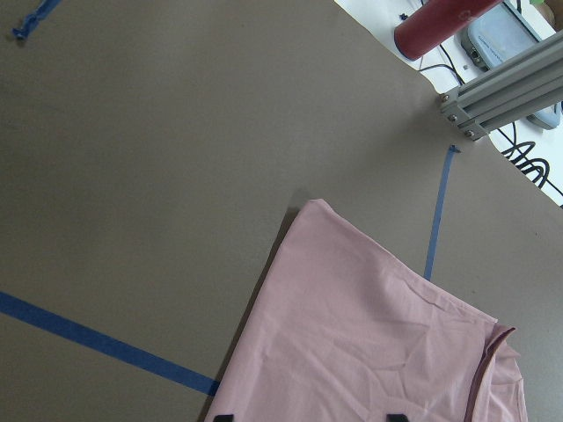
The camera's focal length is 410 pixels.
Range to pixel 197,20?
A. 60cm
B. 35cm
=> B. 35cm
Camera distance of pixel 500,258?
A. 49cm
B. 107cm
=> A. 49cm
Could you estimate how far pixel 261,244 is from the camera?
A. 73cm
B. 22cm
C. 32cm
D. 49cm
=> C. 32cm
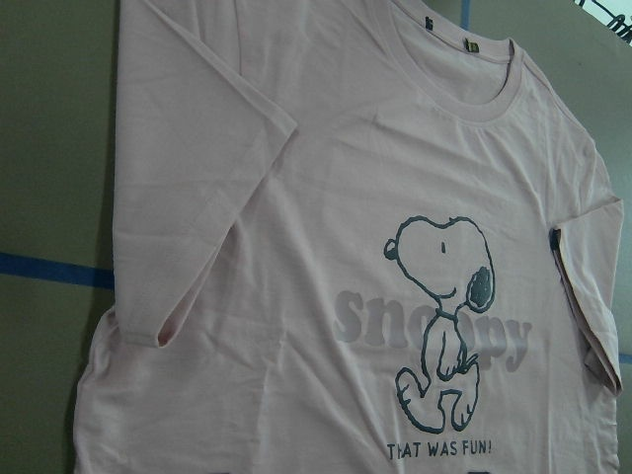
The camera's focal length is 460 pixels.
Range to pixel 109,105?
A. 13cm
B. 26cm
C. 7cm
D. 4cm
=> B. 26cm
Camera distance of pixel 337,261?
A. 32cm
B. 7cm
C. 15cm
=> A. 32cm
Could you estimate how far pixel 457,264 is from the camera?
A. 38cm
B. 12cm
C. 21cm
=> A. 38cm
